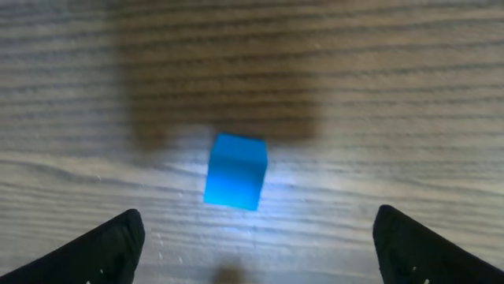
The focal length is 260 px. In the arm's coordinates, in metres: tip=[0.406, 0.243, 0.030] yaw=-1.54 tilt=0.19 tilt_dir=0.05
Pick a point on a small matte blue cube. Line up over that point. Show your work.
Small matte blue cube: pixel (239, 156)
Going straight down, the gripper lands at: (252, 196)
Gap right in the picture ≈ -0.006 m
Gap up in the picture ≈ 0.020 m
Picture right, in the arm's axes = (cos(yaw), sin(yaw)) = (cos(-1.54), sin(-1.54)) = (0.031, -1.000)
Picture up, in the arm's axes = (-sin(yaw), cos(yaw)) = (1.000, 0.031)
Move = gap right × picture right + gap up × picture up = -0.006 × (0.031, -1.000) + 0.020 × (1.000, 0.031) = (0.020, 0.007) m
Target = tip + move = (0.406, 0.243) + (0.020, 0.007) = (0.426, 0.250) m
Length of the move = √(0.020² + 0.007²) = 0.021 m
Lined up before moving (within 0.02 m)? 0.021 ≥ 0.02, so no
